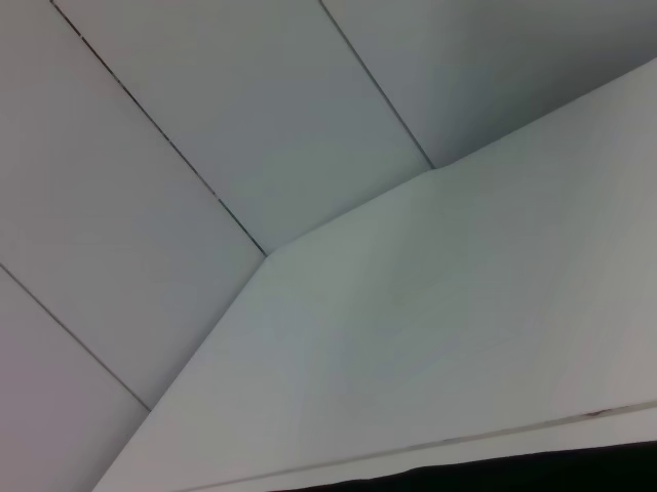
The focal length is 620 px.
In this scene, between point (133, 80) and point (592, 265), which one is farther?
point (133, 80)

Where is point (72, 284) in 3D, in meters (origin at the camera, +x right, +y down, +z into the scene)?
(-0.402, 0.055, 0.962)

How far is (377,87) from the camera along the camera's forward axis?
100.4 cm

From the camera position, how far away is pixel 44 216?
0.96 m

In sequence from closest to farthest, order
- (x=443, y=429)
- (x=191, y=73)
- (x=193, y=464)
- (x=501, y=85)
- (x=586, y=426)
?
(x=586, y=426)
(x=443, y=429)
(x=193, y=464)
(x=501, y=85)
(x=191, y=73)

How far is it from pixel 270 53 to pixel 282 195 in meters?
0.26

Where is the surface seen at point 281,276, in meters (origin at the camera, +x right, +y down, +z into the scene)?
(-0.092, 0.049, 1.082)

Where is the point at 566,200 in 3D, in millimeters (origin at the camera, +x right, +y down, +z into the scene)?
(238, -50, 645)

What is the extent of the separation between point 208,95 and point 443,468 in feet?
2.77

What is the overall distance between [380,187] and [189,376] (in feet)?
1.48

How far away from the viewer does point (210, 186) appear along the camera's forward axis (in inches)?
47.19

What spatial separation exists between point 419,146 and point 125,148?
20.12 inches

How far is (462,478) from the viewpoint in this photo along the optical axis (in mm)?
421

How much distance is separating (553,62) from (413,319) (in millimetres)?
481

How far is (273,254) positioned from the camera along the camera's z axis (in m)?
1.23

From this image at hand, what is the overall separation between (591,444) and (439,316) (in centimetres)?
25.1

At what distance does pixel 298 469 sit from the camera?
56.4 centimetres

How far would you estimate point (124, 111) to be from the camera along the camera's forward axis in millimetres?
1123

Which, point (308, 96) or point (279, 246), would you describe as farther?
point (279, 246)

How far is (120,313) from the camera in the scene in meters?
1.00

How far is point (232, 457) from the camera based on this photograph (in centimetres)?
66.6

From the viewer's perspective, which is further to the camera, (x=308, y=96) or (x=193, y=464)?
(x=308, y=96)

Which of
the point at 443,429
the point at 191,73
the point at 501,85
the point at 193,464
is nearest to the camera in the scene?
the point at 443,429
